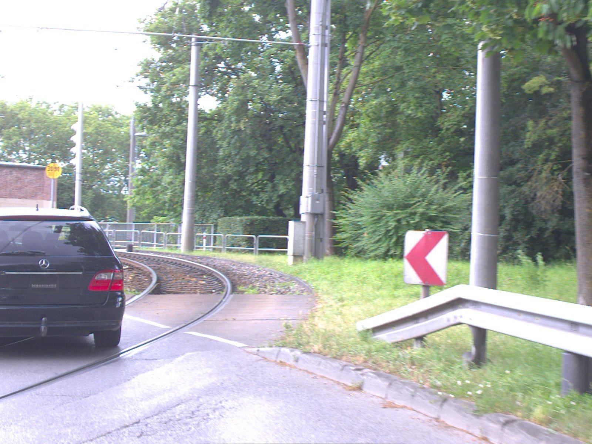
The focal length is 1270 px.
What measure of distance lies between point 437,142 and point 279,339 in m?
27.4

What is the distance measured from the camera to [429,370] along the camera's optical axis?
1023 centimetres

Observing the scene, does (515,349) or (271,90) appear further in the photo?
(271,90)

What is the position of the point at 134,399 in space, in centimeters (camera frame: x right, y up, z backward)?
(-125, -136, -981)

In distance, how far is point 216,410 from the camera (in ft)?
30.7

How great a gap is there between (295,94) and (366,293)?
29.2 m

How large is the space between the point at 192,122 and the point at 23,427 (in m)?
47.0

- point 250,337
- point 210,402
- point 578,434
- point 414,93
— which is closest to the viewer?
point 578,434

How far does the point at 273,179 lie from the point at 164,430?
47488 millimetres

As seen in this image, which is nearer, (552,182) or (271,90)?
(552,182)

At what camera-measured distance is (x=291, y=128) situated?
170 feet

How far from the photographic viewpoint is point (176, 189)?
54668mm

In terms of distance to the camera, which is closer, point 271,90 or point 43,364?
point 43,364

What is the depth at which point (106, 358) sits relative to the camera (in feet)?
40.3

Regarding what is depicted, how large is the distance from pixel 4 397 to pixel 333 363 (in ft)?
9.55

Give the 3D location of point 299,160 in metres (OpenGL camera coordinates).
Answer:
(0.12, 2.41, -50.02)

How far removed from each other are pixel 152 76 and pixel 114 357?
136 ft

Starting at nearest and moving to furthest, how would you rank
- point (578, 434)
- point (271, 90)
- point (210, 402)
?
point (578, 434) → point (210, 402) → point (271, 90)

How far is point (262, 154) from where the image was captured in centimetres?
4905

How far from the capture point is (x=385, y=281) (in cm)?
2344

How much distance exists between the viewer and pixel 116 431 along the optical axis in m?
8.40

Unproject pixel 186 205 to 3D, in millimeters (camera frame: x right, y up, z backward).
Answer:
(-4689, 712, -54329)

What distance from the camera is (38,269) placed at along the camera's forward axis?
38.4ft
